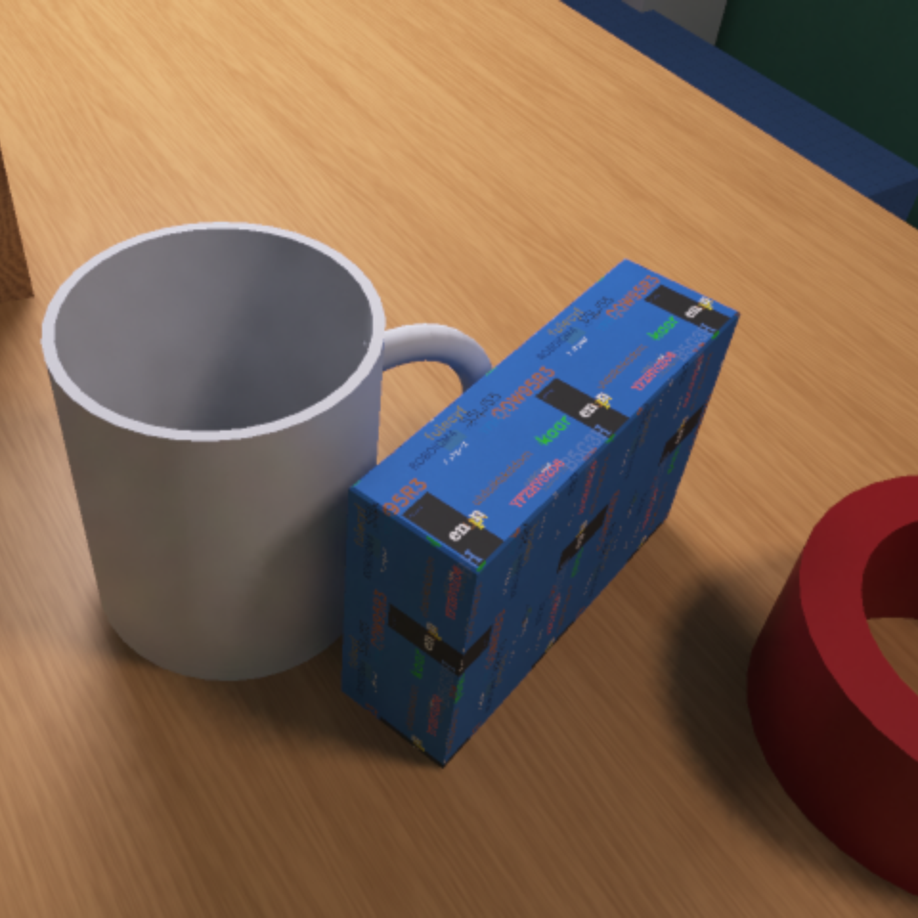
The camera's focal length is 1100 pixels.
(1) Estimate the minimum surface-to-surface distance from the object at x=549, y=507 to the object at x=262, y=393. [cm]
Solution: 0.7 cm.
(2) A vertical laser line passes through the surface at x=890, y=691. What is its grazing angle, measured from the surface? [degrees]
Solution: 90°.
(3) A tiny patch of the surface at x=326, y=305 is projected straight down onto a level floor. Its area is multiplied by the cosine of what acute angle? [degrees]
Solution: 90°.
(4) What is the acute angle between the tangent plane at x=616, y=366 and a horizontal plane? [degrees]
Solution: 0°.
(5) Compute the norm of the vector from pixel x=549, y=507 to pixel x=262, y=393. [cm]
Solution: 12.2 cm.
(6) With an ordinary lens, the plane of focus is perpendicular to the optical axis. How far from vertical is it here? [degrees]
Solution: 46°.
